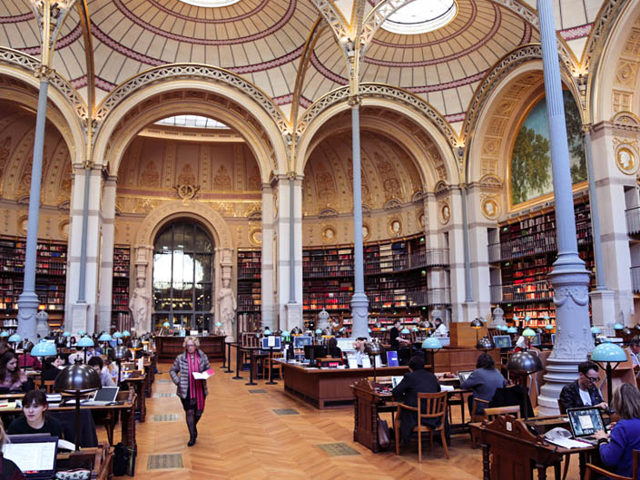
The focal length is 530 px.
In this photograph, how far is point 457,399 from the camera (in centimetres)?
824

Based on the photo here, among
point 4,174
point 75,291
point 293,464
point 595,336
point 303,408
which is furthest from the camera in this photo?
point 4,174

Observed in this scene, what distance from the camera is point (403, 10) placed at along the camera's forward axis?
728 inches

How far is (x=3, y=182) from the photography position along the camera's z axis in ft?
69.6

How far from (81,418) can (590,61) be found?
15.0m

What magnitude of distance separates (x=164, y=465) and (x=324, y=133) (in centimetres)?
1678

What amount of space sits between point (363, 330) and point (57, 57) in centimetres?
1381

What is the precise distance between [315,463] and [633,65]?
542 inches

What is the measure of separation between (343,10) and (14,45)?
35.7ft

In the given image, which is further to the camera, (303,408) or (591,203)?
(591,203)

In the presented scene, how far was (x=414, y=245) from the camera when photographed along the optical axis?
73.0 feet

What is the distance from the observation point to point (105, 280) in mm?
19824

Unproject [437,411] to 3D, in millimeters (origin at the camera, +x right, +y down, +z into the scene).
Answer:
(1357, 1987, 6102)

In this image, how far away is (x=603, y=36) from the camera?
46.1 ft

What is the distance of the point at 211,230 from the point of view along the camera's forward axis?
81.6 ft

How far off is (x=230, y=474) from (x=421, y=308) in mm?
16413

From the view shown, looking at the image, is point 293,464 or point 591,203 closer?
point 293,464

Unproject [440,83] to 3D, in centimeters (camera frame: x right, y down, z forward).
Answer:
(455, -588, 1995)

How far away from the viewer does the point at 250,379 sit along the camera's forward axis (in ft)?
44.0

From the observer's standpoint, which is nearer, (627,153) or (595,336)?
(595,336)

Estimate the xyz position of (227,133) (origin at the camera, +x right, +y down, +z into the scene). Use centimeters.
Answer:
(-422, -485, 2434)

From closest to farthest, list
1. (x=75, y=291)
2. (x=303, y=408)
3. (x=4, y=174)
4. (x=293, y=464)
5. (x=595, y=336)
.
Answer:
(x=293, y=464) → (x=303, y=408) → (x=595, y=336) → (x=75, y=291) → (x=4, y=174)

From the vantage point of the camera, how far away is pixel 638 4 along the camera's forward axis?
1316 cm
